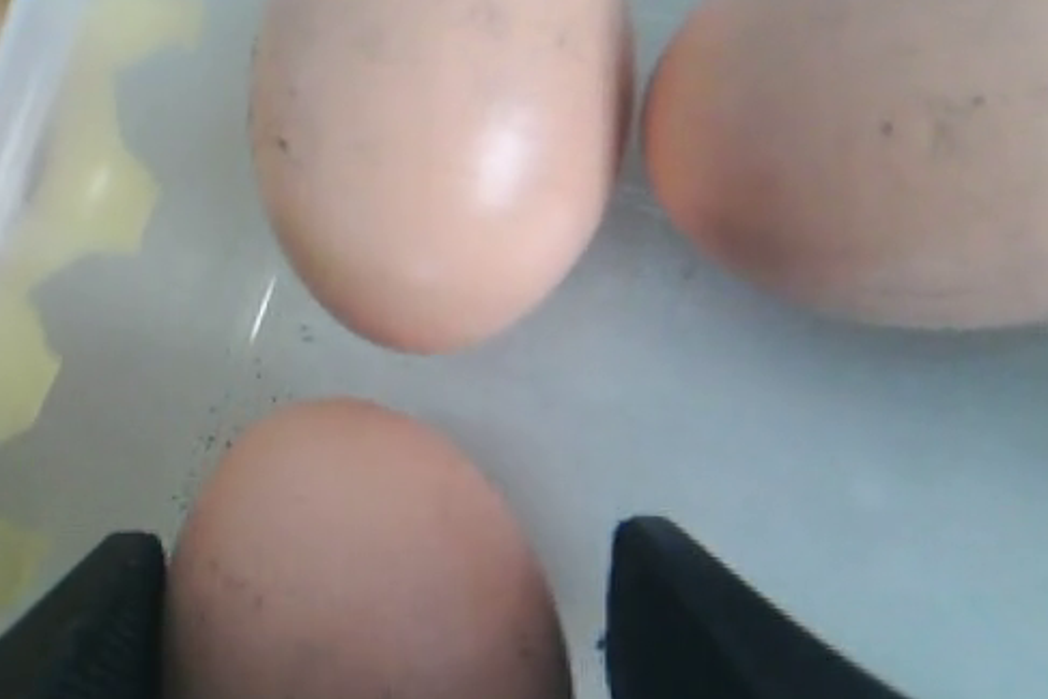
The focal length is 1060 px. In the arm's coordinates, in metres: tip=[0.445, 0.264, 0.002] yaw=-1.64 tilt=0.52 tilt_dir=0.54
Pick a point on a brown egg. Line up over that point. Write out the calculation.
Brown egg: pixel (855, 134)
Going straight down, the gripper lands at: (388, 605)
Gap right in the picture: about 0.046 m
Gap up in the picture: about 0.046 m
Picture right, in the arm's axes = (cos(yaw), sin(yaw)) = (cos(-1.64), sin(-1.64)) = (-0.069, -0.998)
Picture up, in the arm's axes = (-sin(yaw), cos(yaw)) = (0.998, -0.069)
Move = gap right * picture right + gap up * picture up = 0.046 * (-0.069, -0.998) + 0.046 * (0.998, -0.069) = (0.043, -0.049) m
Target = tip + move = (0.445, 0.264) + (0.043, -0.049) = (0.488, 0.215) m
Length of the move = sqrt(0.043^2 + (-0.049)^2) = 0.065 m
Lined up already (within 0.02 m)? 0.065 >= 0.02, so no
